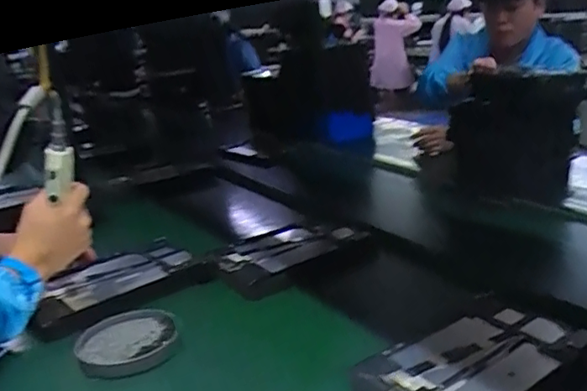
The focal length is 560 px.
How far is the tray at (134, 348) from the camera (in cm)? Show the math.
Edge pixels: (74, 356), (178, 325)
Real size ~ 13.3 cm
Size in pixels = sqrt((178 - 74)**2 + (356 - 325)**2) = 109 px
Depth = focal length * real size / size in pixels = 560 * 13.3 / 109 = 68.3 cm
